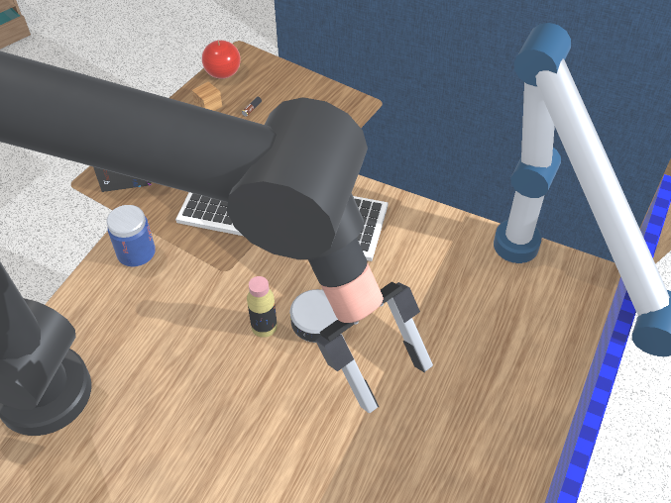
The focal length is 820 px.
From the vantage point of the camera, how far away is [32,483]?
1.170m

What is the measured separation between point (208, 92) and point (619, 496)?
131.1 cm

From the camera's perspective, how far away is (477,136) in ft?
5.895

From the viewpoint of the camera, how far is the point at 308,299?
4.334 ft

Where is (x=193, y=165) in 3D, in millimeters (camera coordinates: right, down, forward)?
(-132, -80, 762)

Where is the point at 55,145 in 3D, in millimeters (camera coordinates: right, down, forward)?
(-259, -99, 756)

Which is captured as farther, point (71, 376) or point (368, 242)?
point (368, 242)

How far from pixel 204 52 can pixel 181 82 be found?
4.017 ft

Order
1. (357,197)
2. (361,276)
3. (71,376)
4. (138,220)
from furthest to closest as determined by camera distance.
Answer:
(357,197) → (138,220) → (71,376) → (361,276)

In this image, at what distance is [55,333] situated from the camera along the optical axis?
115.3 centimetres

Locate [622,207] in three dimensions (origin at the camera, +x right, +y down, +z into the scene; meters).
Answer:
(0.373, -0.057, 1.069)

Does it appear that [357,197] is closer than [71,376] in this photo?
No

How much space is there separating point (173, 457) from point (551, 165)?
2.340ft

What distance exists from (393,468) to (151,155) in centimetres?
63.6

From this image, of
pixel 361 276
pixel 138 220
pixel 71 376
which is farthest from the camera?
pixel 138 220

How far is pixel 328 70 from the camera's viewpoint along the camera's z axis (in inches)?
72.95

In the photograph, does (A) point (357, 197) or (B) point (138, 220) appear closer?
(B) point (138, 220)

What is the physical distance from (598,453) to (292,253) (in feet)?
4.740

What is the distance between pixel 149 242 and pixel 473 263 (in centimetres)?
55.2

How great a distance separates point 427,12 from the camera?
1.617m

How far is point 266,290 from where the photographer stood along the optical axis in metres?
1.237

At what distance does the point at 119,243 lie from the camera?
1353 millimetres

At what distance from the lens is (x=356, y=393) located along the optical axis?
2.962 feet
